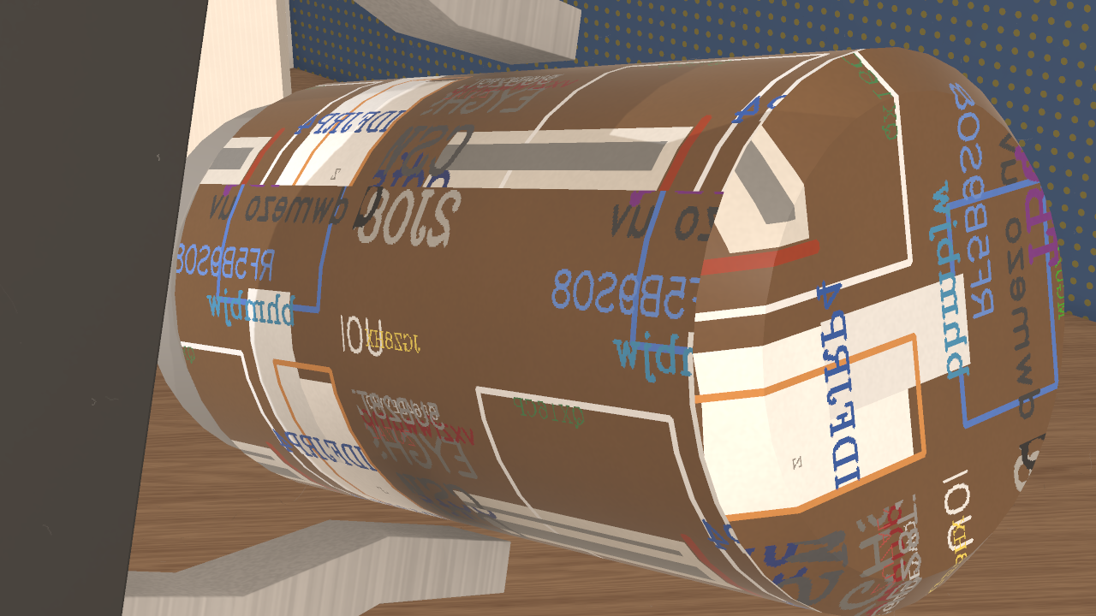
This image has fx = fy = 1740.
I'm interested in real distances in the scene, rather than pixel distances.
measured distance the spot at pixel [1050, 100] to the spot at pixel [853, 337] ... 2.445 m
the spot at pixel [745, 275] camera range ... 0.213 m
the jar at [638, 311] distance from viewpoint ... 0.220 m
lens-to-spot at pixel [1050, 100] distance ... 2.547 m
